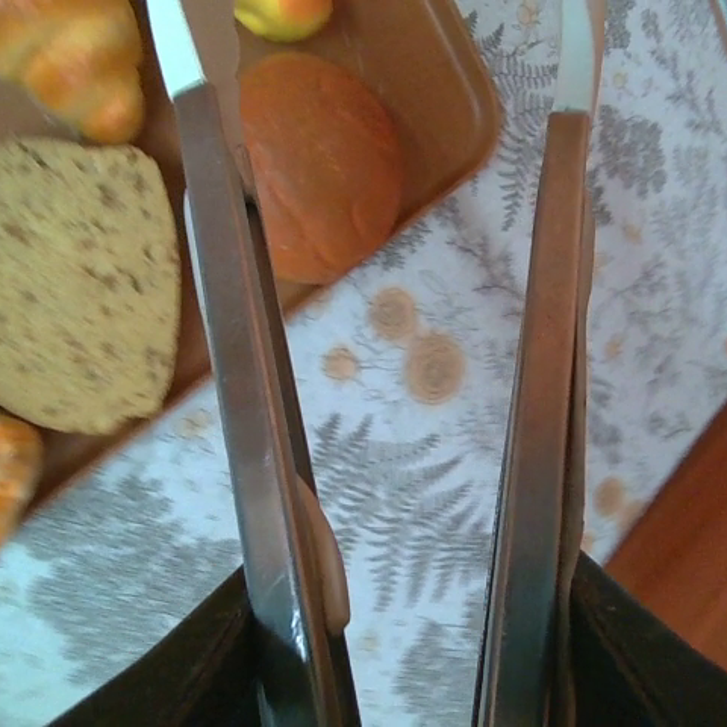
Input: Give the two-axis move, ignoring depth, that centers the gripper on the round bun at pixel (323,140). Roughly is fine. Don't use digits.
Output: three centimetres left, then five centimetres up
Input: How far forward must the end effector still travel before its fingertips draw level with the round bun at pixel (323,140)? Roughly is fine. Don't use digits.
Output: eighteen centimetres
